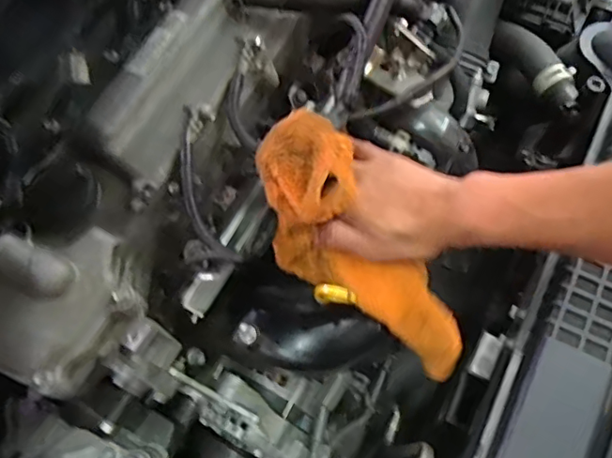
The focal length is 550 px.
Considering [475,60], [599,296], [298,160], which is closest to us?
[298,160]

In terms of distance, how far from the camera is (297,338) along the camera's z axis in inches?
18.46

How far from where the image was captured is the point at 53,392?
40.6 cm

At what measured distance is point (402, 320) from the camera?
18.46 inches

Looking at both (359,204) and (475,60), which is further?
(475,60)

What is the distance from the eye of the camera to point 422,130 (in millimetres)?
549

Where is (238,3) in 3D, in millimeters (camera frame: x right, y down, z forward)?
(-64, -214, 522)

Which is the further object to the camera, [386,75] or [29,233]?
[386,75]

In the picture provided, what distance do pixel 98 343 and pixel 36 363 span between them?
0.147ft

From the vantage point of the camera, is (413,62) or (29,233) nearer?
(29,233)

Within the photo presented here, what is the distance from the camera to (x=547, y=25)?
0.711 meters

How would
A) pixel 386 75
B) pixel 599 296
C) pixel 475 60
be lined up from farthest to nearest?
1. pixel 475 60
2. pixel 386 75
3. pixel 599 296

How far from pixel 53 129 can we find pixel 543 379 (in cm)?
47.8

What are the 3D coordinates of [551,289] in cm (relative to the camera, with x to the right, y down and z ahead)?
(22.7, 5.6, 51.0)

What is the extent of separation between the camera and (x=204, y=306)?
1.527ft

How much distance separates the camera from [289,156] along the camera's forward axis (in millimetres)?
430

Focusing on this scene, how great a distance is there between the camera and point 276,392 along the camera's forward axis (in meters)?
0.513

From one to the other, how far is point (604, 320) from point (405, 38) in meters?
0.314

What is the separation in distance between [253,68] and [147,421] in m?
0.341

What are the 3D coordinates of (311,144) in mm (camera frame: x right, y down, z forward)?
(4, -66, 429)

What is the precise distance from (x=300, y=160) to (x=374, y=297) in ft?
0.433

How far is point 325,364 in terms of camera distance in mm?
472

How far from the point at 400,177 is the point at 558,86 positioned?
29.3 centimetres
